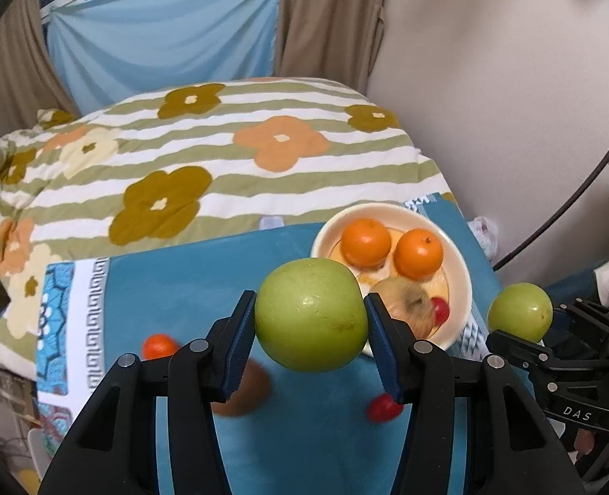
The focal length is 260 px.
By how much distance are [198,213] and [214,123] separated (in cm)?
39.9

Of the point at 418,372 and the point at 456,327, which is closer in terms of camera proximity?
the point at 418,372

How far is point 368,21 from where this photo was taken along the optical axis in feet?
2.866

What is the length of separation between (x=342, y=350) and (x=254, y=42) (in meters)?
1.479

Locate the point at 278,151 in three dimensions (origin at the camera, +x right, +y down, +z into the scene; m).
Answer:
(-0.076, -0.275, 0.698)

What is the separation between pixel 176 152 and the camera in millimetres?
646

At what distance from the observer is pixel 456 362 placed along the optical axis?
7.0 cm

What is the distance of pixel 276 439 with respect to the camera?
0.612ft

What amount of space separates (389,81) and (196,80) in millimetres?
1021

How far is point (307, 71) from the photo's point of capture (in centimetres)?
112.0

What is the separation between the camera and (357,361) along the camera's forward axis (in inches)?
9.39

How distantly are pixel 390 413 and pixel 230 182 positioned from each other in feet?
1.915

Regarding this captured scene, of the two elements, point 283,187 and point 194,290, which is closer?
point 194,290

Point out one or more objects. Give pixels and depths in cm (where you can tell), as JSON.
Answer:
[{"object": "green apple", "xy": [310, 313], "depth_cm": 8.9}, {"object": "cream bowl", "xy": [459, 269], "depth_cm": 28.2}, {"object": "blue cloth", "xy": [181, 294], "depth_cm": 25.7}, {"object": "small red fruit", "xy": [439, 310]}]

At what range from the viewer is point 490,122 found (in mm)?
612

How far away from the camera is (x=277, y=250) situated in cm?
30.3

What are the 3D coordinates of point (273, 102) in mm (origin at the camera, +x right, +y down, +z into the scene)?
(-118, -539, 841)

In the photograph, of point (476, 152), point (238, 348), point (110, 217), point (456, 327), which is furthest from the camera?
point (476, 152)
